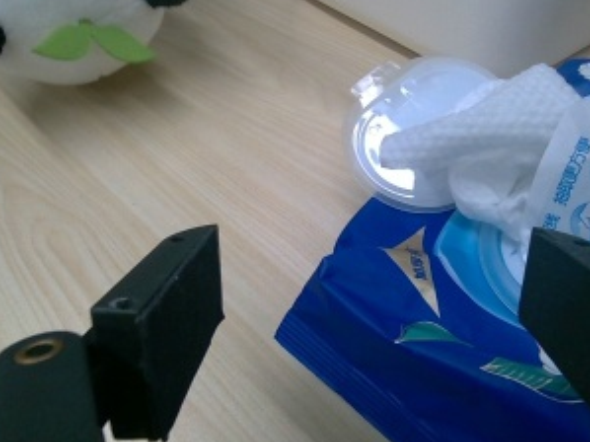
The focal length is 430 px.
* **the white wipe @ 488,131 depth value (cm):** 13.0
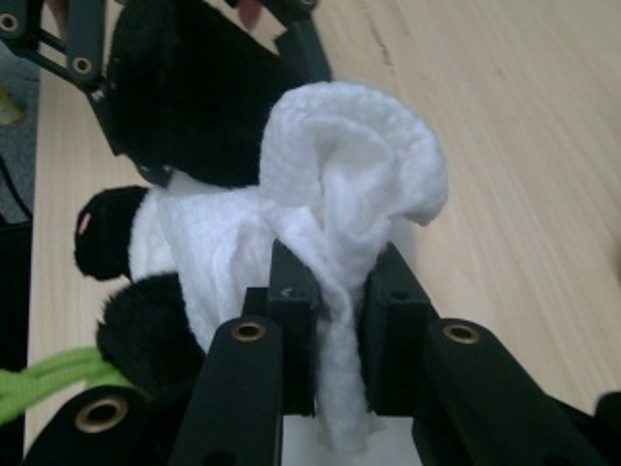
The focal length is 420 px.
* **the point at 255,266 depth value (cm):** 9.8
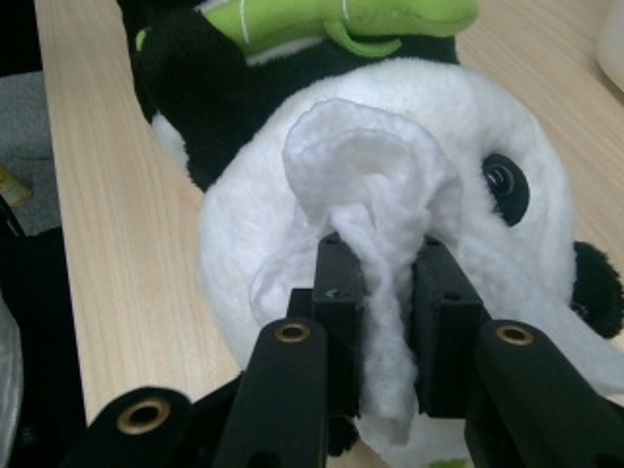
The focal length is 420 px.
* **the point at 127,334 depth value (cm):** 20.6
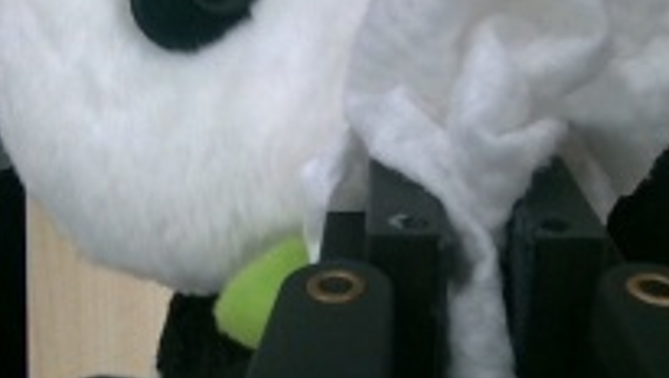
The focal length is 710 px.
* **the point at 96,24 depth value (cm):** 12.1
